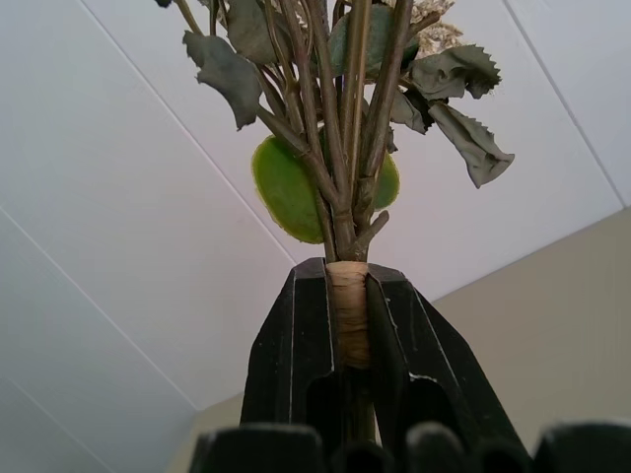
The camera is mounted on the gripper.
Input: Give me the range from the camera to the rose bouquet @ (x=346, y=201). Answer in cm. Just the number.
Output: 10.0
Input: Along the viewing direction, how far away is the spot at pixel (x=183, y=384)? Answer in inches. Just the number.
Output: 32.3
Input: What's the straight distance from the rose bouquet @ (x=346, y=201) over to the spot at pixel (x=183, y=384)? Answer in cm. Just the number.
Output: 83.6
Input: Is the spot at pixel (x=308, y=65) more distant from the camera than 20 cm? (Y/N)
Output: N
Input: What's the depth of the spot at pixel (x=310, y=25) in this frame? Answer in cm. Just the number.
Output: 10.5
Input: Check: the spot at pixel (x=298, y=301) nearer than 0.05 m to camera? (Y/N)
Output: N
